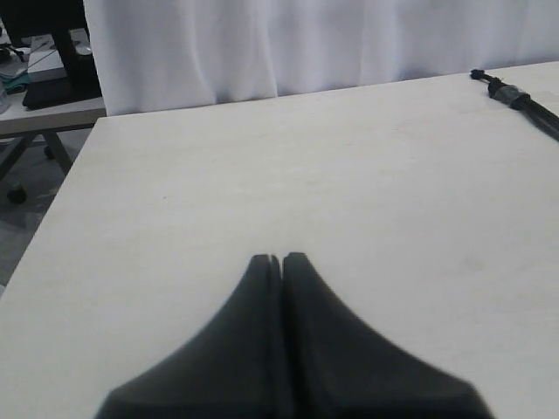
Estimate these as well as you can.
**Question:** Is the camera more than 8 in away from the surface at column 551, row 171?
**Answer:** yep

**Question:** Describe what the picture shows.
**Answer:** A mostly bare white table with a dark, rope-like object at its far right edge, a pale curtain behind it, and dark gripper fingers at the bottom of the view.

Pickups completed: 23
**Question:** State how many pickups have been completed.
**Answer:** 23 pickups have been completed.

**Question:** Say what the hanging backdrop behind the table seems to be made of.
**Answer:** White fabric.

